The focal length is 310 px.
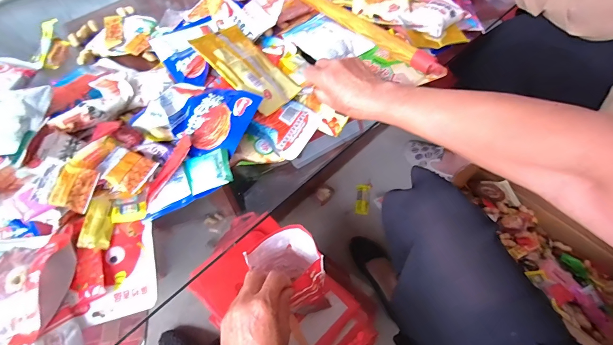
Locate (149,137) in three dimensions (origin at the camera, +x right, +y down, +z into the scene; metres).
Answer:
(-0.212, -0.047, 0.422)

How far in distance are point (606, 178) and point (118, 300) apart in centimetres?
47.6

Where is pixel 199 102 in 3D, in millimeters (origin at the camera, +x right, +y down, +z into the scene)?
(-150, -99, 438)

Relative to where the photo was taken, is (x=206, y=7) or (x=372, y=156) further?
(x=372, y=156)

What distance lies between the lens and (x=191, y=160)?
15.88 inches

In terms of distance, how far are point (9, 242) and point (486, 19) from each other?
1141 mm

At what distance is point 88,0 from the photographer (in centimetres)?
80.2

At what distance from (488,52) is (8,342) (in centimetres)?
82.1

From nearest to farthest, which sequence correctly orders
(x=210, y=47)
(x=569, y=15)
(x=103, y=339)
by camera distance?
(x=210, y=47) < (x=569, y=15) < (x=103, y=339)

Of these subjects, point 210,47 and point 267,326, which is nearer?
point 267,326

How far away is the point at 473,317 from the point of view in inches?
14.64

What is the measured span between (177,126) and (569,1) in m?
0.65

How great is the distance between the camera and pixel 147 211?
1.300 feet

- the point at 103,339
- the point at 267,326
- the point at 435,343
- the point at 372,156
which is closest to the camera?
the point at 267,326

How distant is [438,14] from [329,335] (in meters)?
0.59

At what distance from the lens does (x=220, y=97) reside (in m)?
0.44

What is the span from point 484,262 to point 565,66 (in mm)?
419

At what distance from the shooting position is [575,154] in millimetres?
239

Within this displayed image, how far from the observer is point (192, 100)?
442mm

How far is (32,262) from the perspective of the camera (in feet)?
1.12

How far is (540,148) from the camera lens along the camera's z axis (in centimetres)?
26.0

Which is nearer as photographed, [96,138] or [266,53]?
[96,138]

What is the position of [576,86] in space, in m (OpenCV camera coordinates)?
(0.476, -0.151, 0.552)
